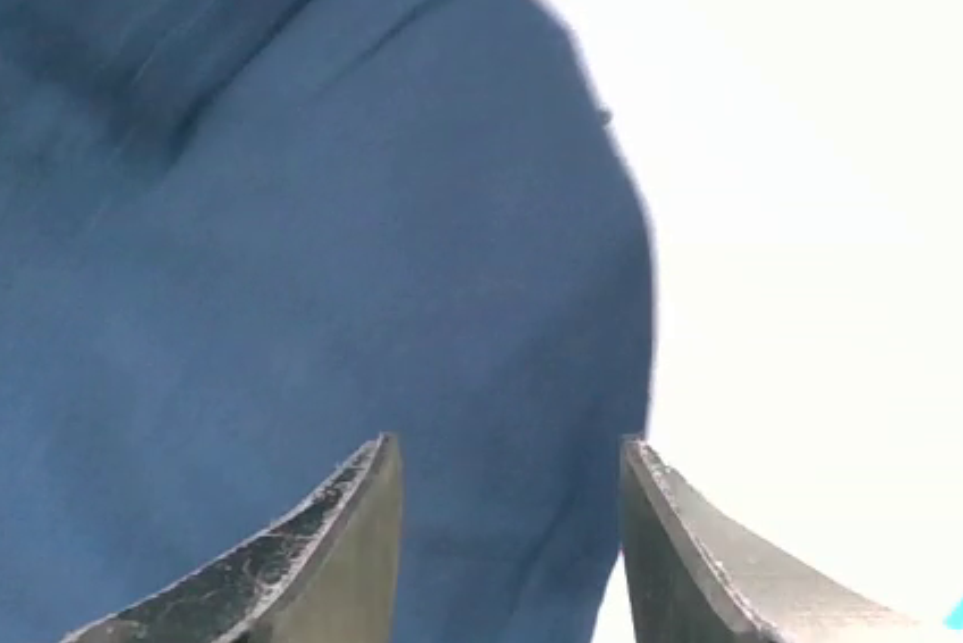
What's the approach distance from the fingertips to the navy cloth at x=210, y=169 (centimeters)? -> 6.4 cm
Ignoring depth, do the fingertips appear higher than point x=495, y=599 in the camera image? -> yes
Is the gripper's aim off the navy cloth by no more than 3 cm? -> no
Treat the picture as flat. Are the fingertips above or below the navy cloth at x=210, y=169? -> below
